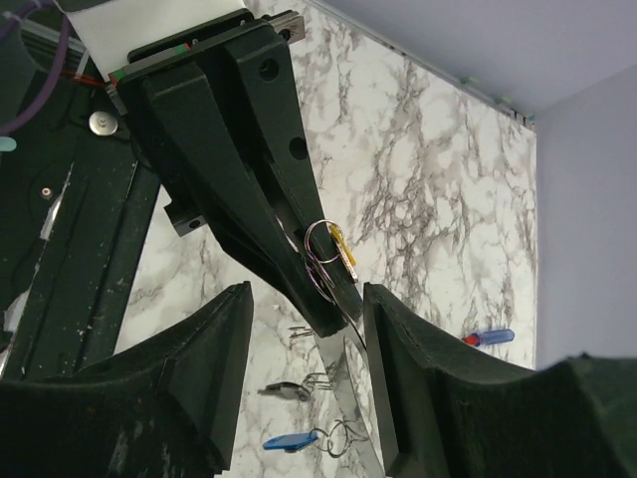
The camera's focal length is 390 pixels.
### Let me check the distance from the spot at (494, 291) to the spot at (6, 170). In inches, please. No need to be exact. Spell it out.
twenty-nine inches

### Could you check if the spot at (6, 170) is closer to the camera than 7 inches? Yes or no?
no

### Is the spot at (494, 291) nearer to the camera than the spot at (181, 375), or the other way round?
the spot at (181, 375)

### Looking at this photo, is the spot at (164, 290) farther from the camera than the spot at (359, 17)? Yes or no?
no

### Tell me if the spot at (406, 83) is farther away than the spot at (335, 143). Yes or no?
yes

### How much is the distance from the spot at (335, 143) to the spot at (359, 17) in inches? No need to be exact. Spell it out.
ten inches

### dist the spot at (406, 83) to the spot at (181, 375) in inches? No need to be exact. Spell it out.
twenty-eight inches

